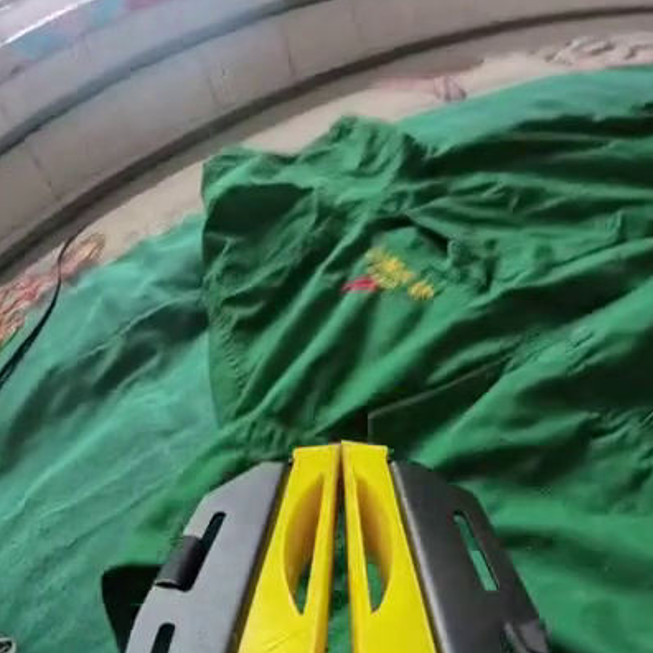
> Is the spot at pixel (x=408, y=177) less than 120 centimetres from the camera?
Yes
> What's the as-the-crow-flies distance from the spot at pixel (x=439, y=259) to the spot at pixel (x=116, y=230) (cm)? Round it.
58 centimetres
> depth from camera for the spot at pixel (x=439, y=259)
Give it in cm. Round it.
45 centimetres
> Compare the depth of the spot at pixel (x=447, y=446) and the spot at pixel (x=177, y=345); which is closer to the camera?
The spot at pixel (x=447, y=446)
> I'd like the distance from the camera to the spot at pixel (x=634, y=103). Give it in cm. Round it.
63 centimetres
